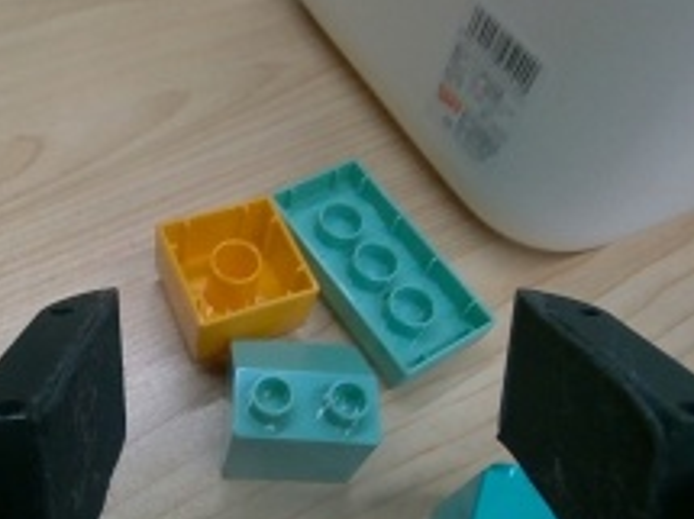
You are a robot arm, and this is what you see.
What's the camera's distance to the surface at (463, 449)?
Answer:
18.3cm
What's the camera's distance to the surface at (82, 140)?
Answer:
21.0cm
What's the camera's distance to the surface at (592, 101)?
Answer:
17.0cm
